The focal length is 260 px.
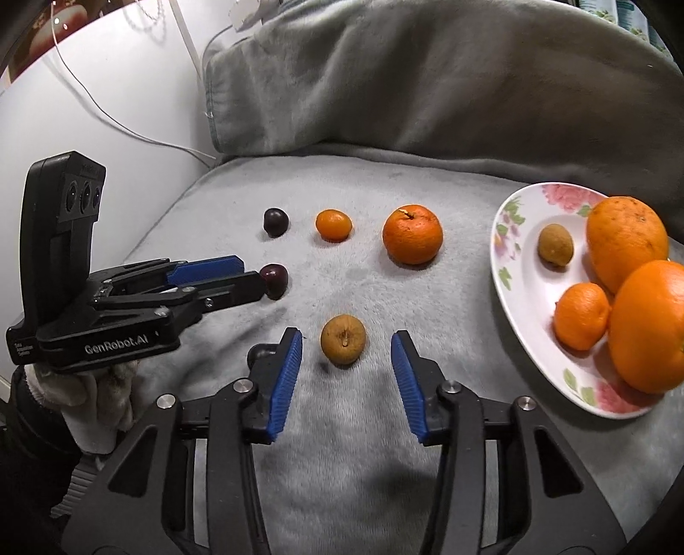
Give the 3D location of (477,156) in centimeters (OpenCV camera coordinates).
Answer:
(14.0, -11.8, 23.3)

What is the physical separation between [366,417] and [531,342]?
0.090 meters

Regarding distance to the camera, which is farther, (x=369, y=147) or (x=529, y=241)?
(x=369, y=147)

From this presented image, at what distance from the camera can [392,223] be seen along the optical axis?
169 millimetres

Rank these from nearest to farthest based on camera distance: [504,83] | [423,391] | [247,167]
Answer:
[423,391] → [504,83] → [247,167]

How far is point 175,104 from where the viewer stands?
306 mm

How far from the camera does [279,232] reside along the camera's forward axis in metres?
0.233

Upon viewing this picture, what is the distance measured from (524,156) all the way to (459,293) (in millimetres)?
175

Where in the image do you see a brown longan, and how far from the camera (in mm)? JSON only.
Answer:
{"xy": [343, 345], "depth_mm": 134}

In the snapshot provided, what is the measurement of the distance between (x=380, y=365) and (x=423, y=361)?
50 millimetres

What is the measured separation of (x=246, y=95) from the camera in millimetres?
304

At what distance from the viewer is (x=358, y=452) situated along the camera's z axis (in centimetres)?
10.7

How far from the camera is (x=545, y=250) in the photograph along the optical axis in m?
0.139

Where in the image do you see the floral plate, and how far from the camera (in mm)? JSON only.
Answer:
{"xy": [509, 273], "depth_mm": 126}

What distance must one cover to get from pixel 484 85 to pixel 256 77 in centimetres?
28.5

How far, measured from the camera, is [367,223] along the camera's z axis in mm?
217

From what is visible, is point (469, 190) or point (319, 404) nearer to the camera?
point (319, 404)

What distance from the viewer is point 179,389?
14.9 cm

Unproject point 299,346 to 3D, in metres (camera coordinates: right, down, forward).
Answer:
(-0.020, 0.035, 0.115)
